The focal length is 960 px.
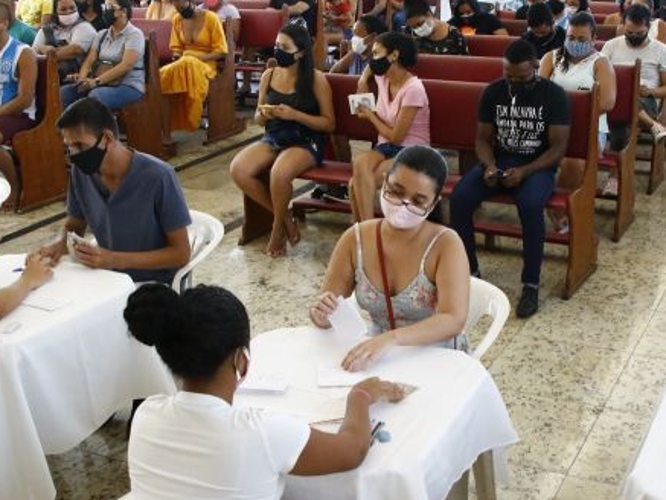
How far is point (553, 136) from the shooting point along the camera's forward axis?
4607 millimetres

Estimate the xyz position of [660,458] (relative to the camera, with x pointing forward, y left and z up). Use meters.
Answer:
(1.96, -0.69, -0.44)

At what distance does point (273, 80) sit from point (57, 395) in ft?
9.83

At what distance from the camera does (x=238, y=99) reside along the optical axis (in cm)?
948

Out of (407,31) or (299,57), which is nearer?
(299,57)

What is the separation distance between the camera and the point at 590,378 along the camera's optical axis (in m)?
3.83

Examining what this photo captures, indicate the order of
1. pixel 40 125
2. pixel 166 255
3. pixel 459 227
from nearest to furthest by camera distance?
pixel 166 255 → pixel 459 227 → pixel 40 125

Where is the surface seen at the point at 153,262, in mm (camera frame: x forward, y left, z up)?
(3501, 630, -48)

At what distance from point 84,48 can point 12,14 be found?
0.54 m

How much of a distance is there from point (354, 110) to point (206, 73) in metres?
2.79

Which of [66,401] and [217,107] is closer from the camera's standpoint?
[66,401]

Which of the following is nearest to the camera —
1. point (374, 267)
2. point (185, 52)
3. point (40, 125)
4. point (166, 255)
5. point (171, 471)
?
point (171, 471)

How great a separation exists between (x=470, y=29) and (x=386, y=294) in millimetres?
5433

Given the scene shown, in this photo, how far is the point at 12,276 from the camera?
3.35 m

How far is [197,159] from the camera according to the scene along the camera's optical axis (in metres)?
7.54

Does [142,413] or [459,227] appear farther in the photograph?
[459,227]

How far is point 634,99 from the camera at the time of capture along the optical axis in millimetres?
5479

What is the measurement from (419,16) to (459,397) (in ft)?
15.4

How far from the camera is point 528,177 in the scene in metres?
4.65

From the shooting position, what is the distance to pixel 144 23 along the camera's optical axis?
27.2ft

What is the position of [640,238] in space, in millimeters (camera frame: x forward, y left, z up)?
(5389, -1767, 69)

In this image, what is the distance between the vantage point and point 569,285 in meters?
4.64

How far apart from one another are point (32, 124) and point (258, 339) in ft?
14.4
